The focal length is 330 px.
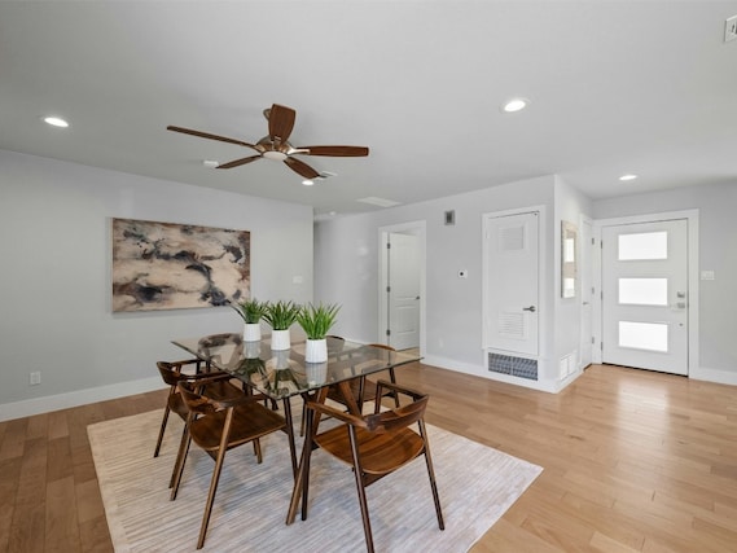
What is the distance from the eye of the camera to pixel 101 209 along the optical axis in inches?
134

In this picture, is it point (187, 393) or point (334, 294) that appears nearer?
point (187, 393)

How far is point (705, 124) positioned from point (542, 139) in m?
1.10

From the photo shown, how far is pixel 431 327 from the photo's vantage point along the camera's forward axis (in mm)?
4842

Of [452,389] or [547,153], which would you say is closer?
[547,153]

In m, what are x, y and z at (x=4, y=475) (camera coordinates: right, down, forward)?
(-2.36, 1.29, 2.10)

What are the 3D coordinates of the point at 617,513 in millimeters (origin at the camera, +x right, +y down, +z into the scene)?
(1364, 1301, 1825)

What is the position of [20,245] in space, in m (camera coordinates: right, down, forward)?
(-3.22, -0.29, 2.99)

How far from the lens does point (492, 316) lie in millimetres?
4199

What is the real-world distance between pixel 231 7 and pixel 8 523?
278cm

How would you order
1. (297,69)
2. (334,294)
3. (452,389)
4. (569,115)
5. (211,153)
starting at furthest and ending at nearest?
(334,294) > (452,389) > (211,153) > (569,115) > (297,69)

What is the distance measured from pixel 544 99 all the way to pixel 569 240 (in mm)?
2381

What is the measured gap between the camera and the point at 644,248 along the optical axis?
4527 millimetres

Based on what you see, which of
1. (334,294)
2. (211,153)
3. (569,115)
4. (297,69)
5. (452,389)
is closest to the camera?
(297,69)

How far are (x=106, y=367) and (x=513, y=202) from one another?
16.1ft

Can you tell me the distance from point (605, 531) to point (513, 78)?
246cm

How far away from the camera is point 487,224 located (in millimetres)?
4225

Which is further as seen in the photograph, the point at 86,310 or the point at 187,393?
the point at 86,310

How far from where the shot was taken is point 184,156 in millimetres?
3029

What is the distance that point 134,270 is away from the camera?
3.56 meters

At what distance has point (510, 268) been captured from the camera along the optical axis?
13.2 ft

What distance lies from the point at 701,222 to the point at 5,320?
7559mm

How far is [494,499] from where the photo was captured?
6.33 feet
